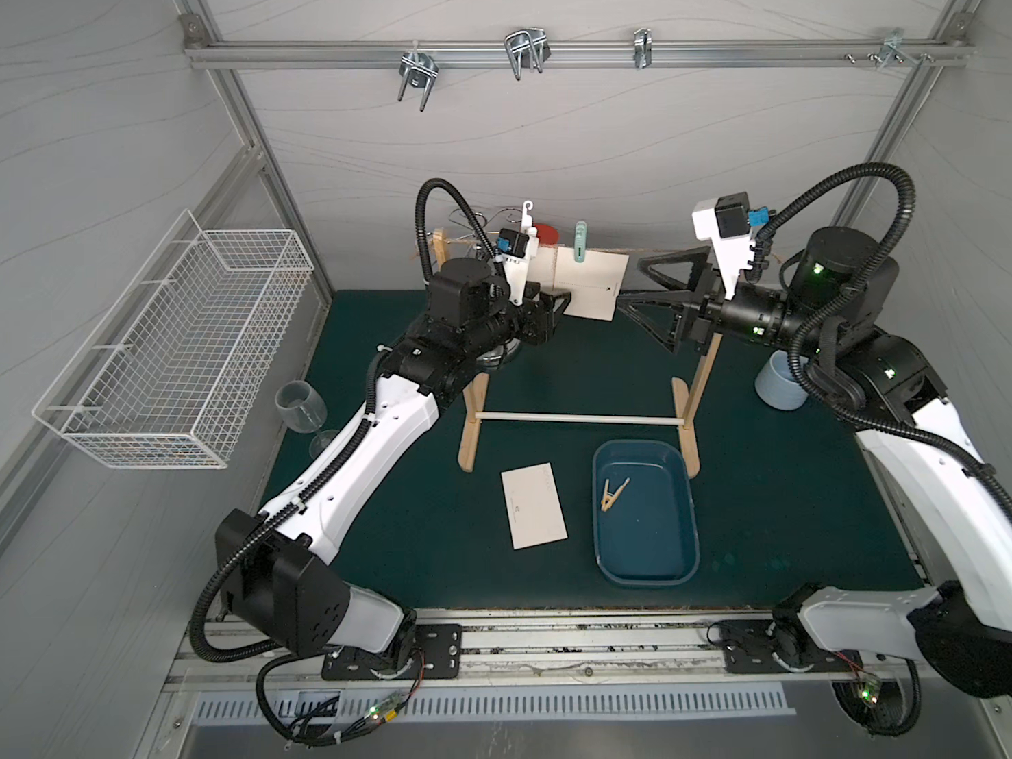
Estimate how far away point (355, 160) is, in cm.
99.1
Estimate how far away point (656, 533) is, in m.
0.86
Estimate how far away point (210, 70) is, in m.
0.83
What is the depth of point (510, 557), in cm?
85.2
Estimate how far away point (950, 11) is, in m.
0.80
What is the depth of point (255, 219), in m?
0.97
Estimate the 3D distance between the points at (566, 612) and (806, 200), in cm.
69.6
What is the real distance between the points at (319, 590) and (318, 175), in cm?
84.4
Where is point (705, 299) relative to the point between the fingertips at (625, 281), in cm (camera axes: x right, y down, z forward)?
6.4, 2.5, -7.3
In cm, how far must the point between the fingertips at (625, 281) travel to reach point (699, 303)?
10.5
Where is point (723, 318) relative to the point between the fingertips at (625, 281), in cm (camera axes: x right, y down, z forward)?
8.8, 4.3, -5.3
